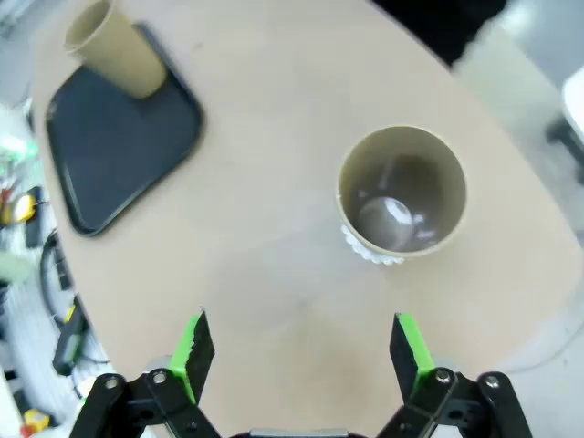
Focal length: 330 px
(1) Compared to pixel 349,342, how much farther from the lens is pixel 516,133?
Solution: Around 31.2 inches deeper.
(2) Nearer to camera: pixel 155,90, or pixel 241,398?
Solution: Pixel 241,398 is the nearer one.
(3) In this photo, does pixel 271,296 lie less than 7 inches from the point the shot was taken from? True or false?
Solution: False
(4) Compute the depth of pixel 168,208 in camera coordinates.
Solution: Close to 15.8 inches.
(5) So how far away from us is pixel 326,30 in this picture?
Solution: 15.6 inches, roughly.
